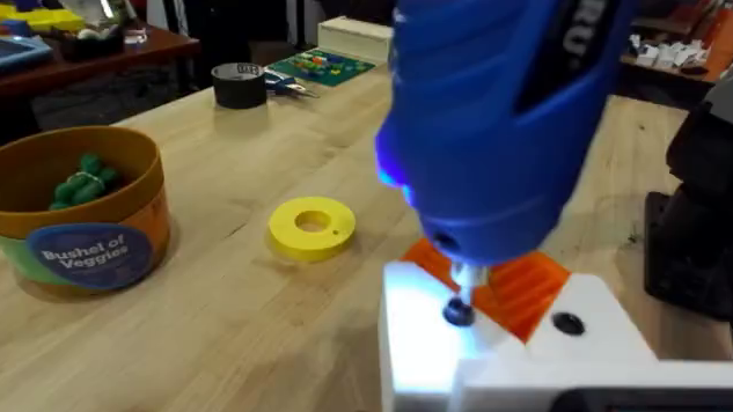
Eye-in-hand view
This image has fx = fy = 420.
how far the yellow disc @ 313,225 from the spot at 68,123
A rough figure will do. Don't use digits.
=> One hundred nine inches.
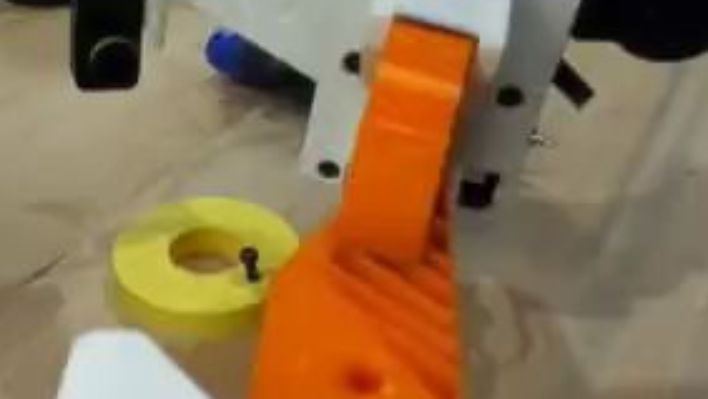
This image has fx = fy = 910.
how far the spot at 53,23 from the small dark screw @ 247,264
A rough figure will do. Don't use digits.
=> Thirteen inches.
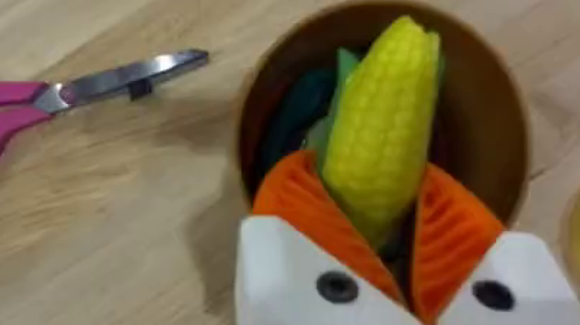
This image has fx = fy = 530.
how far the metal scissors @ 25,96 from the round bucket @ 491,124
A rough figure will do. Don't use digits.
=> Eleven inches.
